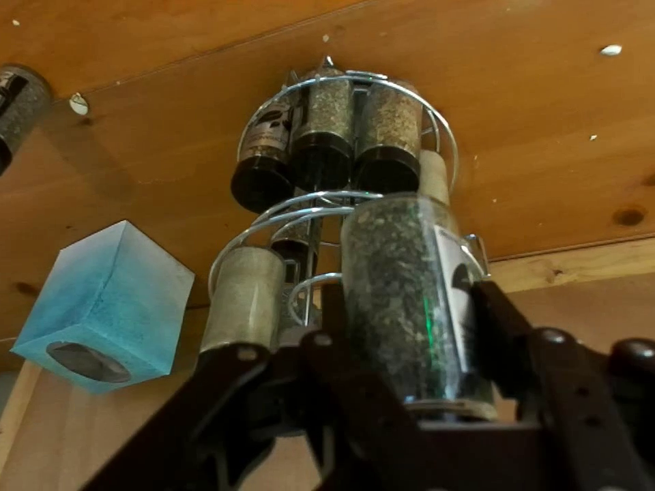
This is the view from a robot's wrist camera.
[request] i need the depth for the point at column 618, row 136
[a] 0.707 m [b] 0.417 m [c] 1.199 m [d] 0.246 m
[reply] b
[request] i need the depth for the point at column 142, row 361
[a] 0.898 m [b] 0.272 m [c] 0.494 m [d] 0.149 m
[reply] c
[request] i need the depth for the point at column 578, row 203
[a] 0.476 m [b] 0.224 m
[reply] a
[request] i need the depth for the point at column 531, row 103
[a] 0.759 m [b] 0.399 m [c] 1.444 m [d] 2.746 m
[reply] b
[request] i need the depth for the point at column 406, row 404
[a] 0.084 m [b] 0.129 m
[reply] b
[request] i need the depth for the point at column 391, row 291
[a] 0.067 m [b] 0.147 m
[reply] b
